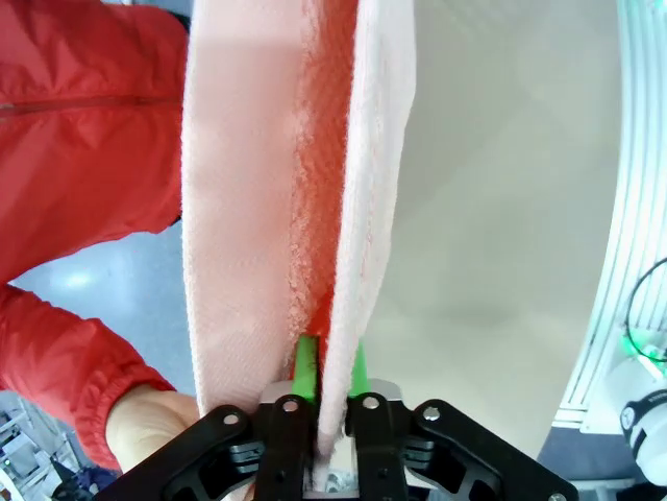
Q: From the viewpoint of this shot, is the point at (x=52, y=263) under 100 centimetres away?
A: Nope.
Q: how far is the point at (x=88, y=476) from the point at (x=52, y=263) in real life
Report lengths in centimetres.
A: 187.4 centimetres.
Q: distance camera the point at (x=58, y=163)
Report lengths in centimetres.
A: 34.1 centimetres.
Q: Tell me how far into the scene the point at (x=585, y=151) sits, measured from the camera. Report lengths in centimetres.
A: 38.8 centimetres.
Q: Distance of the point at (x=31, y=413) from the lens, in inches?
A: 118.2 inches.
